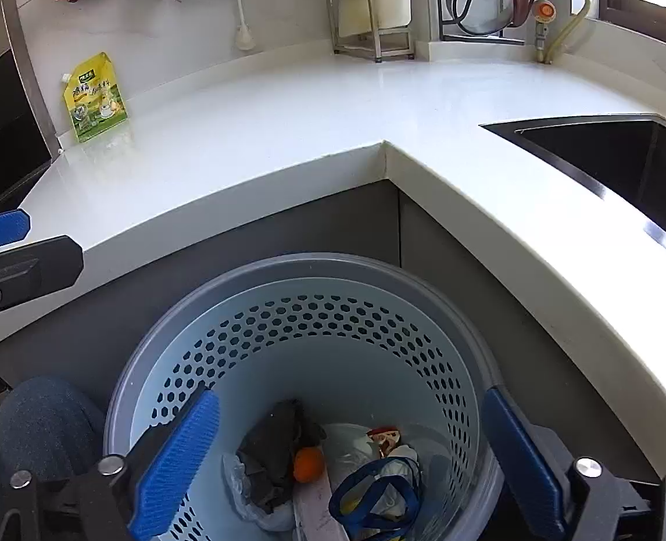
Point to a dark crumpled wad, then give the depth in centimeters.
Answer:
[279,447], 35.5 centimeters

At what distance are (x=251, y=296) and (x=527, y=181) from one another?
0.765 ft

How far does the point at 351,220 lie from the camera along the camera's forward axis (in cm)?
32.5

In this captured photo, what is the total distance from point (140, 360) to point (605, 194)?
0.363 m

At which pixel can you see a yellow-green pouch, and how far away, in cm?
[96, 99], 57.7 cm

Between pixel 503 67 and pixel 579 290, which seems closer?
pixel 579 290

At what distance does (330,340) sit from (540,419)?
20.3 cm

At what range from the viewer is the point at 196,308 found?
0.907 feet

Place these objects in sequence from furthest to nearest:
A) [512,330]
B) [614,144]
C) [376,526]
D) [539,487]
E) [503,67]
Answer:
[503,67], [614,144], [376,526], [512,330], [539,487]

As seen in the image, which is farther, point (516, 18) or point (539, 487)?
point (516, 18)

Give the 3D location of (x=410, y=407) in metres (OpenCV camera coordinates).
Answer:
(0.078, 0.138, 0.337)

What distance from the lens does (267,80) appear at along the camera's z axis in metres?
0.572

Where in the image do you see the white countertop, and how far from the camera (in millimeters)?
(291, 104), 405 millimeters

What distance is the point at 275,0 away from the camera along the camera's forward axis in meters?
0.613

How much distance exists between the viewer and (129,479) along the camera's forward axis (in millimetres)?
62

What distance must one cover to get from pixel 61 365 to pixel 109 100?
1.931 ft

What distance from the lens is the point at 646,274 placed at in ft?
0.455

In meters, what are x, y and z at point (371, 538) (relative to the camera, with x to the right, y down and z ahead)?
(0.036, 0.273, 0.289)

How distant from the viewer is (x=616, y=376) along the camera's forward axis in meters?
0.121

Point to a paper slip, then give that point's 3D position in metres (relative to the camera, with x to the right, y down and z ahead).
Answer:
[323, 523], at (-0.013, 0.251, 0.292)

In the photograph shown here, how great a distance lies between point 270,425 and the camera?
36.9 centimetres

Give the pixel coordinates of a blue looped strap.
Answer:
(378, 500)
